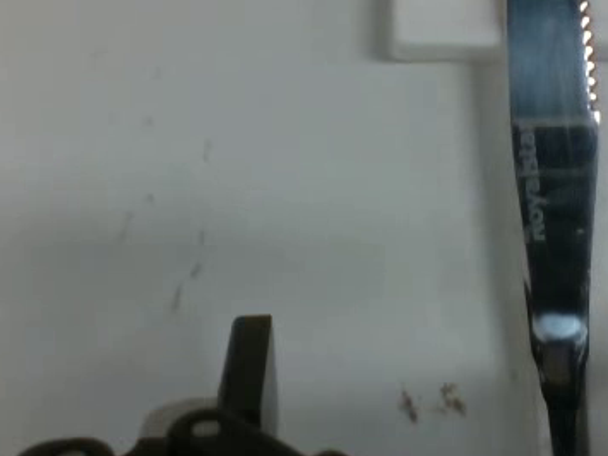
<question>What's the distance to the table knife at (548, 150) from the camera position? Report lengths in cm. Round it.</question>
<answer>20 centimetres</answer>
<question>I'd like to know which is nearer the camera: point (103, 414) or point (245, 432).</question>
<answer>point (245, 432)</answer>
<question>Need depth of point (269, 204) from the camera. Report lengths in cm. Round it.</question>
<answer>23 centimetres</answer>
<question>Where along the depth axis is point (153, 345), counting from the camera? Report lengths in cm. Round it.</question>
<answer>24 centimetres</answer>
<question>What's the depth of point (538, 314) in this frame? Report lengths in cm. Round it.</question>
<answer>21 centimetres</answer>
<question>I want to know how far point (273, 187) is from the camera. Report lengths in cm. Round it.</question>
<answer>23 centimetres</answer>
